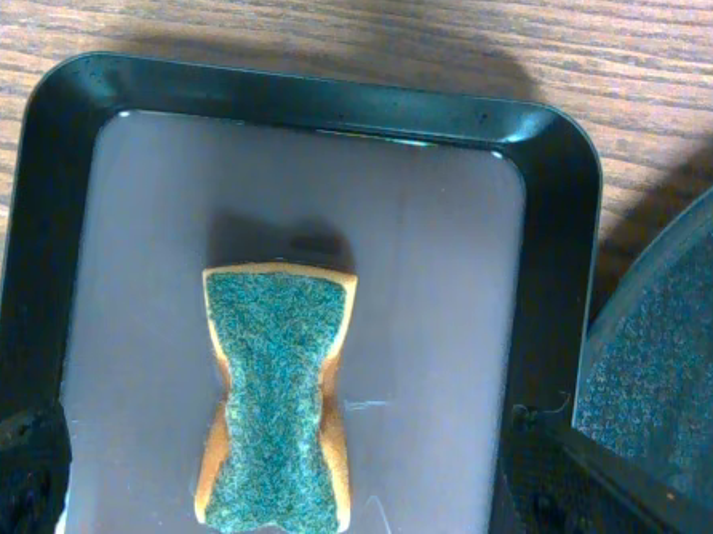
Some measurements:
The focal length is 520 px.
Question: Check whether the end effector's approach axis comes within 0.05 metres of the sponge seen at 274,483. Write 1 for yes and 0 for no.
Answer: 0

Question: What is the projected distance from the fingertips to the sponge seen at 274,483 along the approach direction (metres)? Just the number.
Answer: 0.047

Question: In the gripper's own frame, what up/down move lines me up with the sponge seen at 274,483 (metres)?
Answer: down by 0.072

